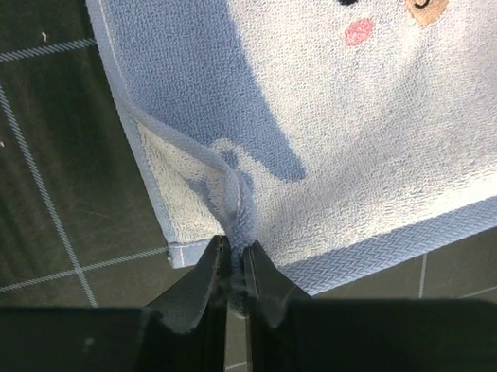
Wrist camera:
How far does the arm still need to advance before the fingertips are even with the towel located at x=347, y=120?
Approx. 0.065 metres.
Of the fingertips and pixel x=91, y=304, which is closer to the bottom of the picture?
Pixel x=91, y=304.
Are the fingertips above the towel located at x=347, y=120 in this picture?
No.
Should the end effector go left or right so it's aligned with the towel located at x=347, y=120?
Right.
